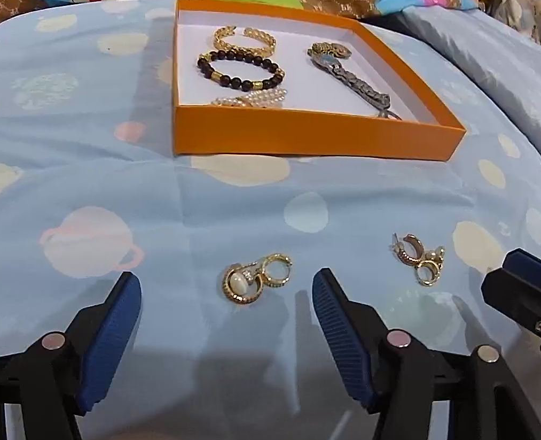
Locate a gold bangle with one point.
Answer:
[245, 38]

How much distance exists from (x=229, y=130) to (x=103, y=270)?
0.309 ft

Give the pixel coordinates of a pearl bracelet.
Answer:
(251, 99)

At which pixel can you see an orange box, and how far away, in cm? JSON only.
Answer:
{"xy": [309, 140], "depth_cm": 18.4}

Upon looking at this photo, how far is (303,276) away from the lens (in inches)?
5.79

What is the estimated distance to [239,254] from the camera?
0.482ft

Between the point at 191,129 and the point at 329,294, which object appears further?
the point at 191,129

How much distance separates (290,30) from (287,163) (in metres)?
0.21

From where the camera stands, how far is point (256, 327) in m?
0.13

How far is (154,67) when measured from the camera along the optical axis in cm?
22.4

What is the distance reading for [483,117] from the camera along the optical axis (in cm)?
31.2

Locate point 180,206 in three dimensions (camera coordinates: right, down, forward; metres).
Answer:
(-0.043, -0.006, 0.154)

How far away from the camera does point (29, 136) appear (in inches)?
6.14

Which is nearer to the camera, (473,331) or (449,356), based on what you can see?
(449,356)

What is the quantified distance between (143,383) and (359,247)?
0.12m

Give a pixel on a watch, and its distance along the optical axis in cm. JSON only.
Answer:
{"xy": [352, 78], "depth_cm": 26.1}

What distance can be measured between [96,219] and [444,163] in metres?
0.24

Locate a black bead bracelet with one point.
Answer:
(241, 69)

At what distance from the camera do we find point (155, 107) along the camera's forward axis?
195 millimetres

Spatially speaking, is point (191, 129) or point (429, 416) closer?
point (429, 416)

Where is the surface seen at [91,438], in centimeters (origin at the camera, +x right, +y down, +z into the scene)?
(-5.9, 8.1, 8.6)

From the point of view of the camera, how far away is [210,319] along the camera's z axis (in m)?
0.13
